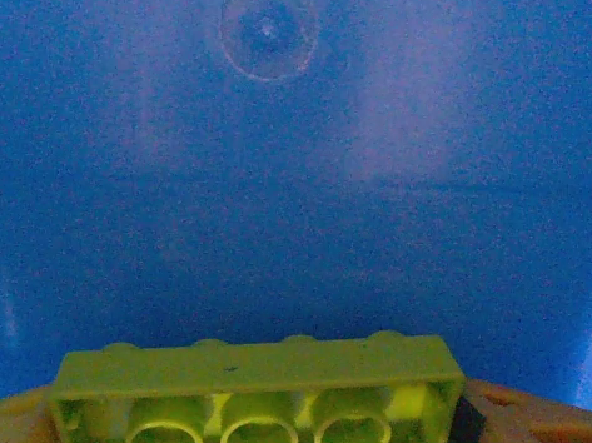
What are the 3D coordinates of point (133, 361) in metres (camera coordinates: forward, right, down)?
(0.076, -0.026, 0.022)

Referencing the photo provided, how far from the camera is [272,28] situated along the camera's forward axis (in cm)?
7.9

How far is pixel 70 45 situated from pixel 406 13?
0.06 metres

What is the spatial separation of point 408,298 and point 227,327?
0.04 metres

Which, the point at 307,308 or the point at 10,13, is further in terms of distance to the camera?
the point at 307,308

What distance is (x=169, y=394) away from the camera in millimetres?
72

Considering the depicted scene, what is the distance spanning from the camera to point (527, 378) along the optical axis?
105 mm

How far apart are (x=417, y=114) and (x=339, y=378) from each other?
0.149 ft

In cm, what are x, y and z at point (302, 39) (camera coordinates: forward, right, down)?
(8.0, 0.1, -3.0)

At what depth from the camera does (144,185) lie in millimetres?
87

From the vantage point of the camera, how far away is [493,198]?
90 millimetres

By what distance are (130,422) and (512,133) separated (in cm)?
7.9

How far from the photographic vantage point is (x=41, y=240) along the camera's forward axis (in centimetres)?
9.0

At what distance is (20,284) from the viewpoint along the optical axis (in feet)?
0.30

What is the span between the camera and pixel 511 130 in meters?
0.09

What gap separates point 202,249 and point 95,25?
4.3 centimetres

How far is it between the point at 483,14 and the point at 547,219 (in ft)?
0.12

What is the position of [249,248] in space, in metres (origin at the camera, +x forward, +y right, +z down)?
(0.092, -0.009, 0.005)

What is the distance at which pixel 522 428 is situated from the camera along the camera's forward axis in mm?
72
